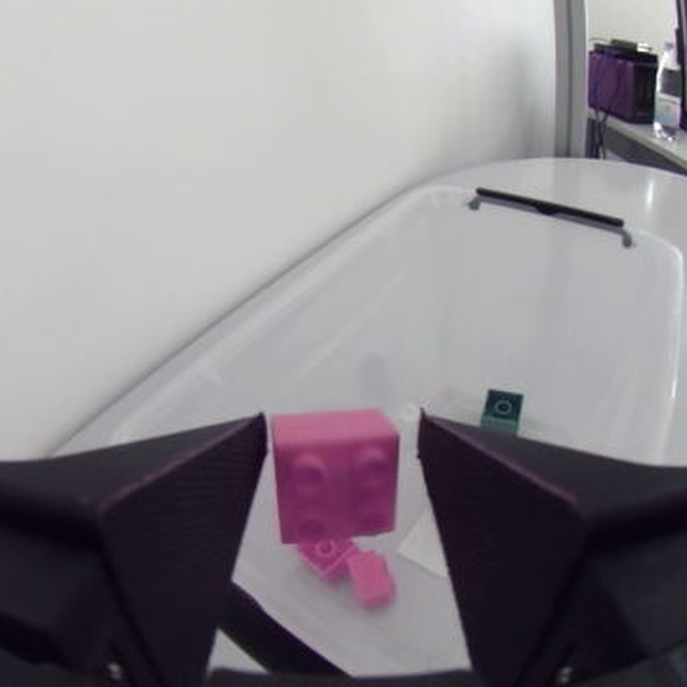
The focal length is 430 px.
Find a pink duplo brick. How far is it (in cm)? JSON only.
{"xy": [334, 447], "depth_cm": 9.8}
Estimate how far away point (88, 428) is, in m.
0.395
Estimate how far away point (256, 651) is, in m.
0.087
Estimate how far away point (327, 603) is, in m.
0.242
